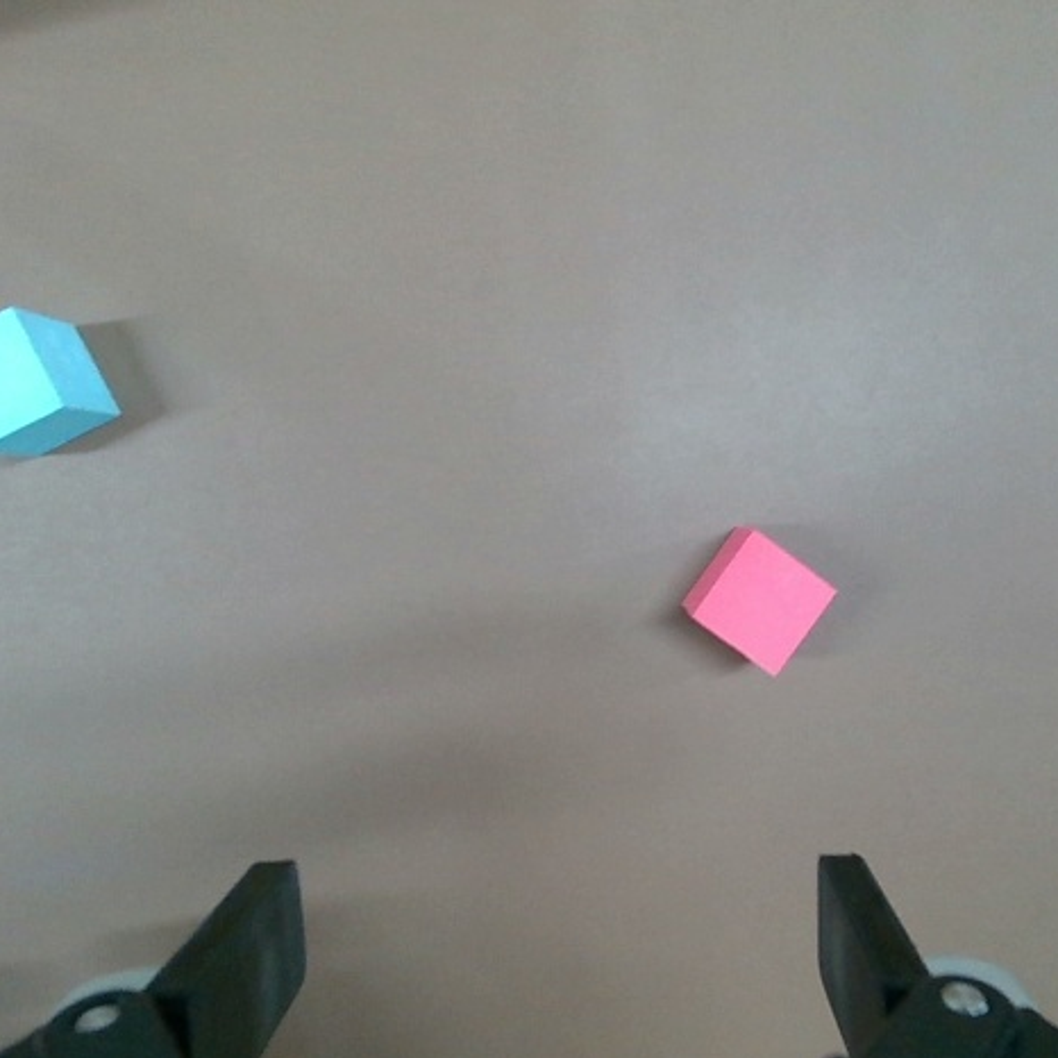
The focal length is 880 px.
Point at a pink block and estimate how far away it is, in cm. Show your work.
Location: (759, 600)
Endpoints: (711, 564), (807, 633)
Span in the image = √((807 − 711)² + (633 − 564)²) = 118 px
True span ≈ 6.6 cm
Distance from the camera = focal length × true span / span in the image = 880 × 6.6 / 118 = 49.2 cm
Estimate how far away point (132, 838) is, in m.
0.555
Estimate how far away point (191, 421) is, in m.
0.539
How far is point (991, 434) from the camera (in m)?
0.544
